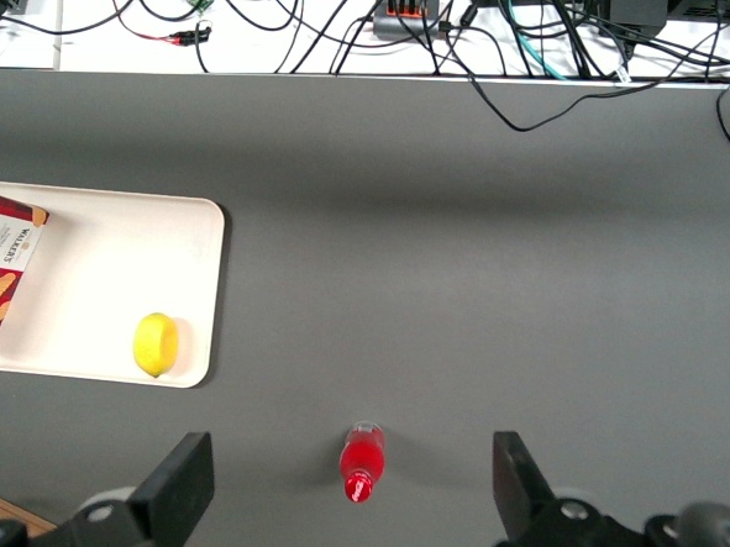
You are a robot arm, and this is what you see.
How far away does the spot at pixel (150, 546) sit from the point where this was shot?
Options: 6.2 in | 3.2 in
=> 3.2 in
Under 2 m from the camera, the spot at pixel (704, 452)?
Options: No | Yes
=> Yes
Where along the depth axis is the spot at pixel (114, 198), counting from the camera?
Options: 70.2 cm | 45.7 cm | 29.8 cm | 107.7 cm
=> 70.2 cm
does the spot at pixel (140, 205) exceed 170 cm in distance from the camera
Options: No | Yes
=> No
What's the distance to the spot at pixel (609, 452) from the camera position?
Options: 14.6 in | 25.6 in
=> 25.6 in
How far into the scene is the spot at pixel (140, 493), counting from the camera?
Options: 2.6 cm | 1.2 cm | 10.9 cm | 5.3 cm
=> 10.9 cm
